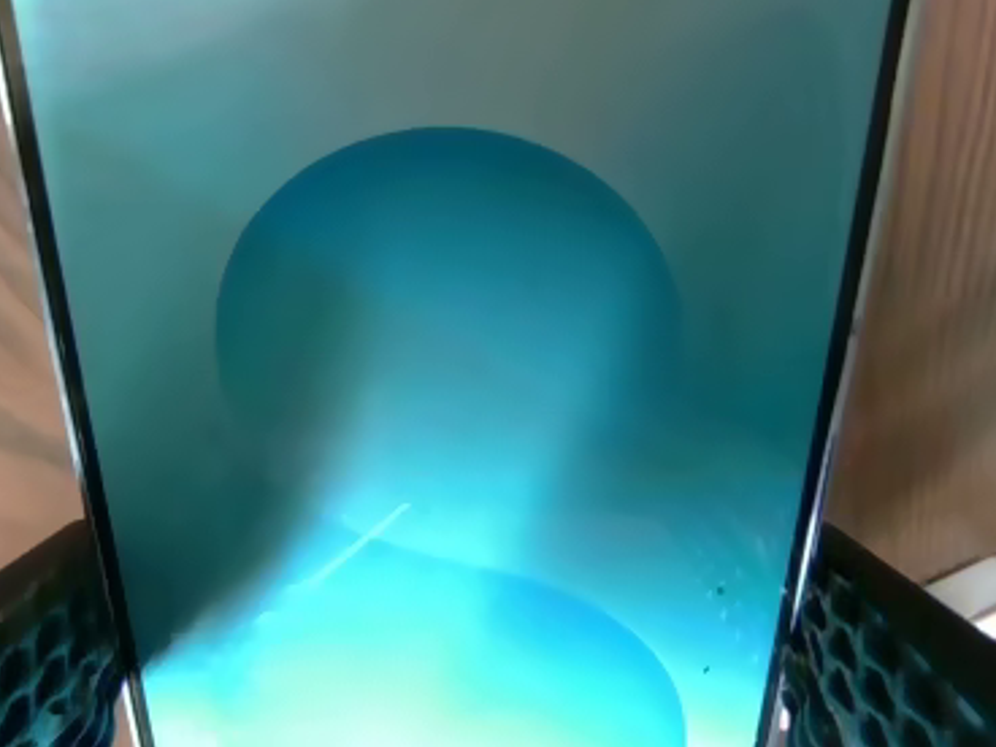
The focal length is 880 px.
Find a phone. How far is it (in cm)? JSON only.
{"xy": [447, 39], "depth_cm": 6.7}
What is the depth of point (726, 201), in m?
0.071
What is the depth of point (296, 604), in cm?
8.9
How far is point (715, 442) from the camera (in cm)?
8.0
